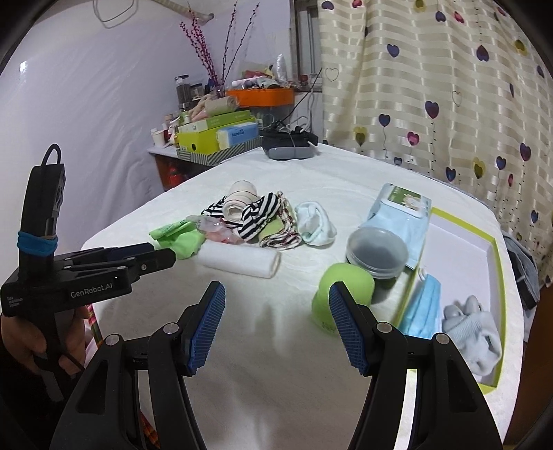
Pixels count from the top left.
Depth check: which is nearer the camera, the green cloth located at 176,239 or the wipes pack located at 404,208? For the green cloth located at 176,239 versus the wipes pack located at 404,208, closer to the camera is the wipes pack.
